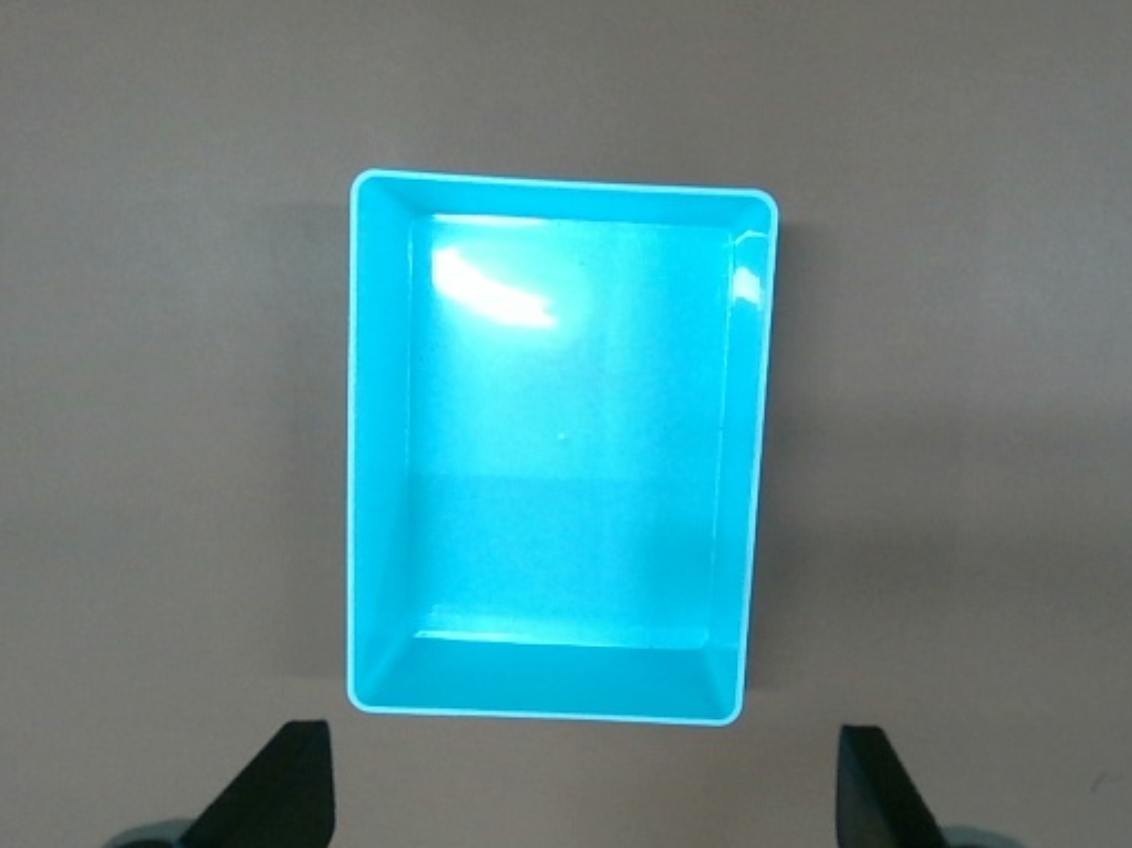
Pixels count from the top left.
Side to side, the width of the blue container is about 24.8 centimeters.
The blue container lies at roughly 59.6 centimeters from the camera.
